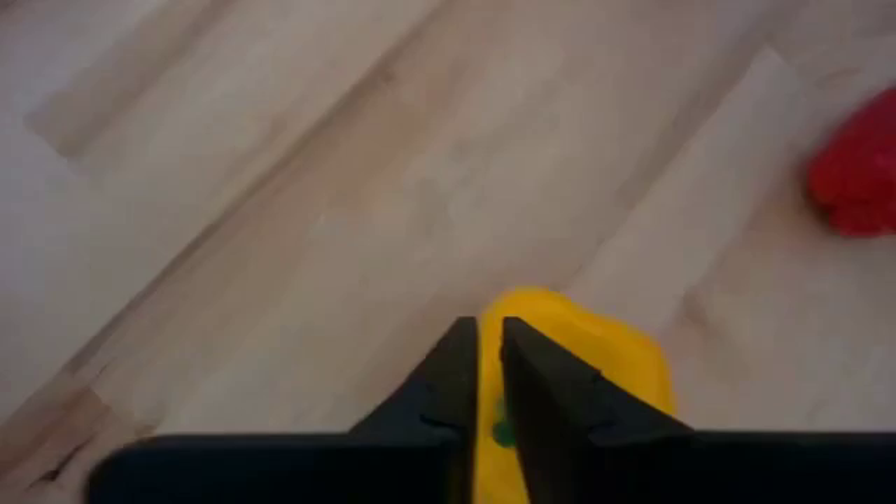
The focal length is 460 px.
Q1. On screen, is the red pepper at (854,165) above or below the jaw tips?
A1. above

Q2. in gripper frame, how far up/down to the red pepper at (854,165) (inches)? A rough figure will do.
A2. up 1 inch

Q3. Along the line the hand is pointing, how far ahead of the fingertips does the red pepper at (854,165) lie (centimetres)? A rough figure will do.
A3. 10 centimetres

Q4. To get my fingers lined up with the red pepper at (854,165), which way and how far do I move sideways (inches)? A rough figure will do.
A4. right 7 inches

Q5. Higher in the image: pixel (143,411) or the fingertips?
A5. the fingertips

